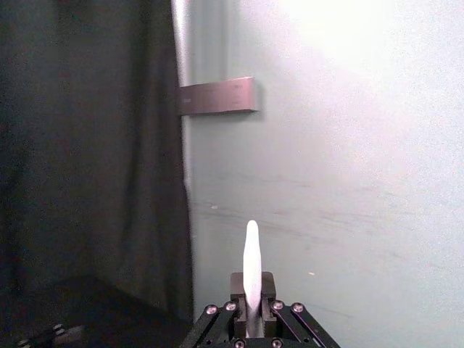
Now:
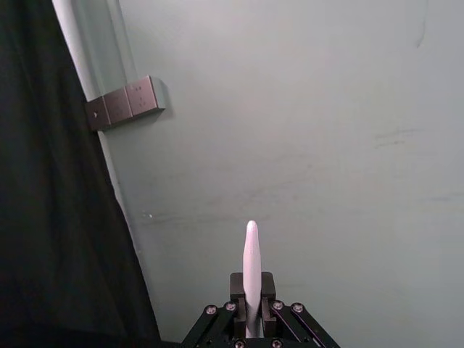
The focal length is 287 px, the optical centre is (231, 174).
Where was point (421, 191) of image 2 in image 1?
out of view
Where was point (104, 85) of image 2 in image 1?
[202, 76]
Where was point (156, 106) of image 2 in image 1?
[250, 107]
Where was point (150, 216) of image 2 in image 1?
[213, 207]
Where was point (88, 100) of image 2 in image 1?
[182, 85]
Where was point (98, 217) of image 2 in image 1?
[166, 196]
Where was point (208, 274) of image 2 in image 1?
hidden
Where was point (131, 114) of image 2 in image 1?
[222, 110]
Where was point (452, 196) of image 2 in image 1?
out of view
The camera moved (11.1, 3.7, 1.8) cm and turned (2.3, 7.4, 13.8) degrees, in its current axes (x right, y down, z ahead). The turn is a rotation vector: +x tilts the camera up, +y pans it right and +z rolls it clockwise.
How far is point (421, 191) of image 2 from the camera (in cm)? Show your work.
In image 1: out of view, so can't triangulate
Depth by eye ≈ 58.8 cm
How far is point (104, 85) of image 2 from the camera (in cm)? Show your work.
In image 1: (202, 76)
Lens distortion: small
Corrected for the turn = (202, 76) rotated by (-2.3, -7.4, -13.8) degrees = (143, 100)
Shift in x = 143 − 104 = 39 px
Pixels from centre = 143 − 231 = -88 px
Depth = (focal length × move right − pixels from centre × move ahead) / shift = (287 × 11.1 − (-88) × 1.8) / 39 = (3185.7 − (-158.4)) / 39 = 3344.1 / 39 = 85.7 cm
